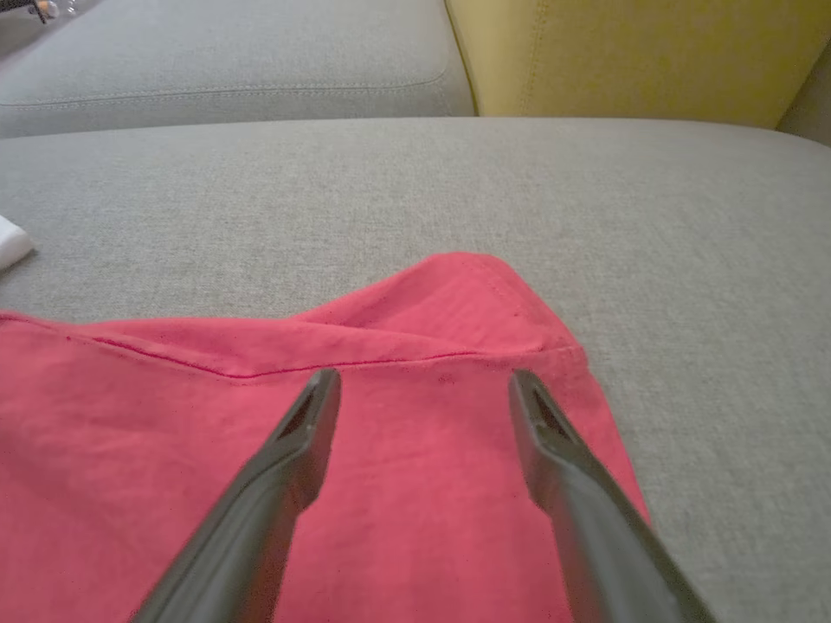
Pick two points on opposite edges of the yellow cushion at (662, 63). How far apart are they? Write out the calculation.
Real size ≈ 35.0 cm
Edge pixels: (465, 63), (813, 63)
Size in the image = 813 - 465 = 348 px
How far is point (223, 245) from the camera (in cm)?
19.9
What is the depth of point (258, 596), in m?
0.06
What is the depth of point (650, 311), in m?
0.18
